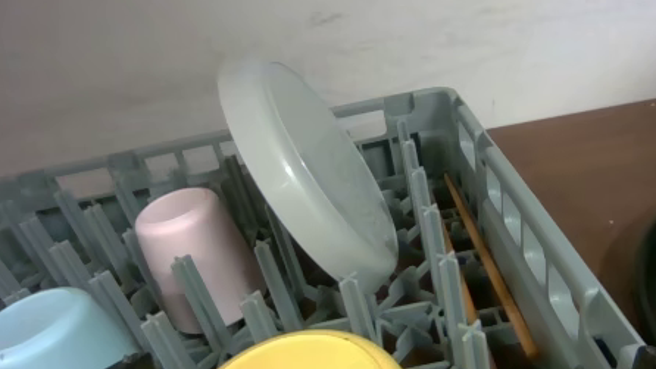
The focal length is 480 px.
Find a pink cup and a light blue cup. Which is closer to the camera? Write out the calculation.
Pink cup: at (186, 227), depth ~ 30.0 cm
Light blue cup: at (52, 340), depth ~ 22.3 cm
Compare the depths: 22.3 < 30.0
Closer to the camera: light blue cup
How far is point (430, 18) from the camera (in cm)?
55.2
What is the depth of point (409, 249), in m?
0.39
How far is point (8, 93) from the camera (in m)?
0.57
